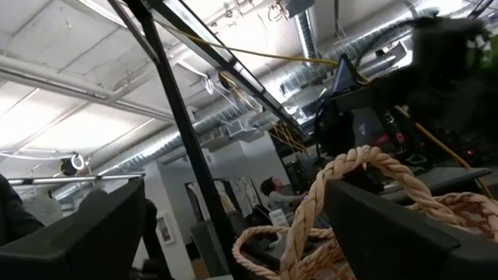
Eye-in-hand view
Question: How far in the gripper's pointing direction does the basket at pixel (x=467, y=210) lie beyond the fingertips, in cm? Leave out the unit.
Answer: 12.4

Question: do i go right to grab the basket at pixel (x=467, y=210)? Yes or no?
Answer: yes

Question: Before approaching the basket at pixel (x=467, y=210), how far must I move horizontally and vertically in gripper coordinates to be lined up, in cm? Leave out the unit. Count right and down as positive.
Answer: [22.0, 9.4]

